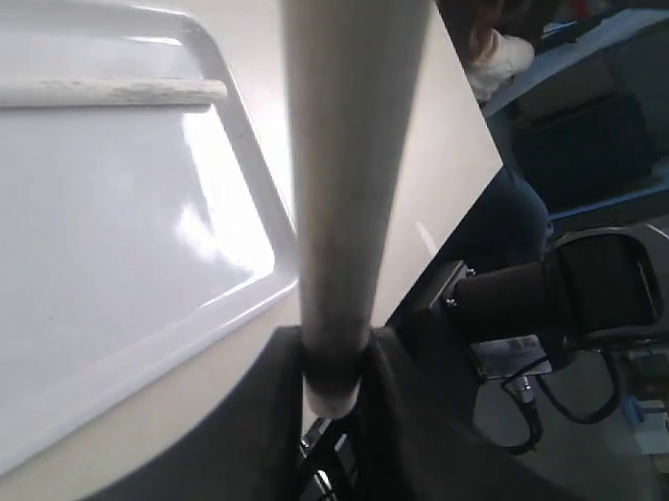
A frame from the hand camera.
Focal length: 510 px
What depth would a depth sensor at the camera report for the point at (106, 53)?
(A) 0.29m
(B) 0.13m
(C) 1.34m
(D) 0.62m
A
is the camera less than 2m away from the point at (555, 95)
(A) No
(B) Yes
A
am i right that the point at (66, 447) is further from camera than the point at (653, 58)
(A) No
(B) Yes
A
I want to know how far the point at (29, 392) is from the camera.
(A) 0.21m
(B) 0.39m
(C) 0.75m
A
I want to know how far the point at (113, 392) is from the camera.
(A) 0.43m
(B) 1.51m
(C) 0.23m
(D) 0.81m
C
Find the depth of the point at (30, 420).
(A) 0.20m
(B) 0.14m
(C) 0.30m
A
Please estimate how far the point at (66, 447) lies from the point at (113, 392). Roughly is fine.
0.03m
